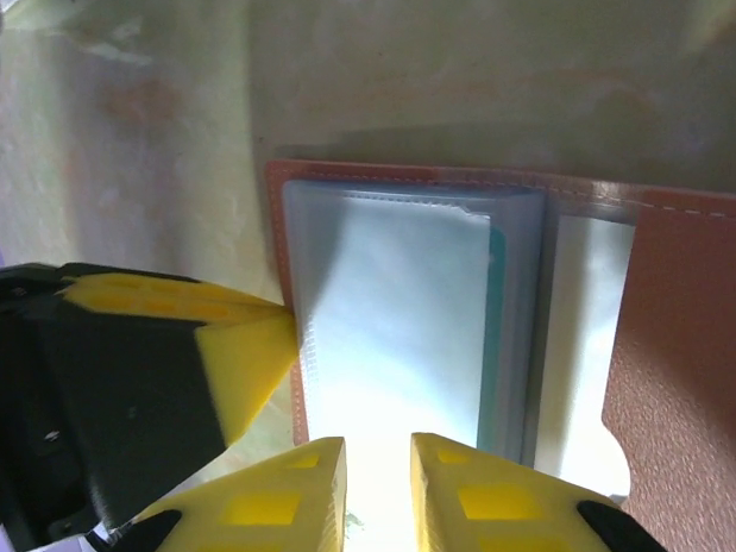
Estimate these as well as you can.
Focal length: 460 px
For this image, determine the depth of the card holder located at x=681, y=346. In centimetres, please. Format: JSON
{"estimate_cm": 7.7}
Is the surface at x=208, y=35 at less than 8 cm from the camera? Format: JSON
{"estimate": false}
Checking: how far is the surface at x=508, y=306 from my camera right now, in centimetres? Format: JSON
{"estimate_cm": 8.8}
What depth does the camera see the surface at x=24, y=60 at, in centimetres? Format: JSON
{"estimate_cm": 25.4}
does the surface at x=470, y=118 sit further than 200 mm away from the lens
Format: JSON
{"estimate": false}
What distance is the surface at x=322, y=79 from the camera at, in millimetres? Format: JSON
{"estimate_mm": 118}
